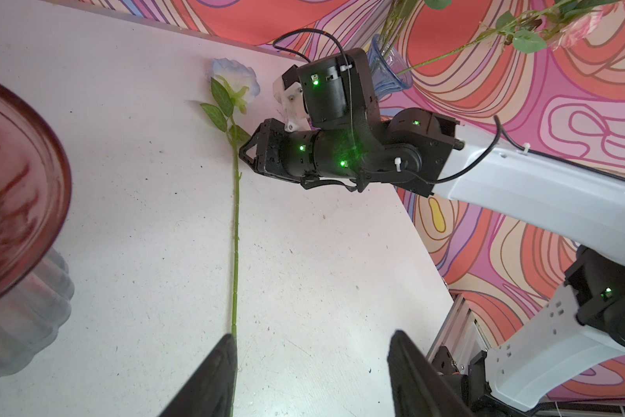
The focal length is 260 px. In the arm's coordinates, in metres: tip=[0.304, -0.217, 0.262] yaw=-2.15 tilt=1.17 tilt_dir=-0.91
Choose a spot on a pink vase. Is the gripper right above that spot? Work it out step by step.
Pink vase: pixel (2, 307)
Where the gripper would land: (152, 378)
Error right in the picture ≈ -0.102 m
Error up in the picture ≈ 0.023 m
Picture right, in the arm's axes = (cos(yaw), sin(yaw)) = (cos(-2.15), sin(-2.15)) = (-0.547, -0.837)
Picture up, in the arm's axes = (-sin(yaw), cos(yaw)) = (0.837, -0.547)
Move = error right × picture right + error up × picture up = -0.102 × (-0.547, -0.837) + 0.023 × (0.837, -0.547) = (0.075, 0.073) m
New position = tip + move = (0.304, -0.217) + (0.075, 0.073) = (0.379, -0.144) m
Length of the move = √(0.075² + 0.073²) = 0.105 m
Lined up (within 0.02 m)? 0.105 ≥ 0.02, so no
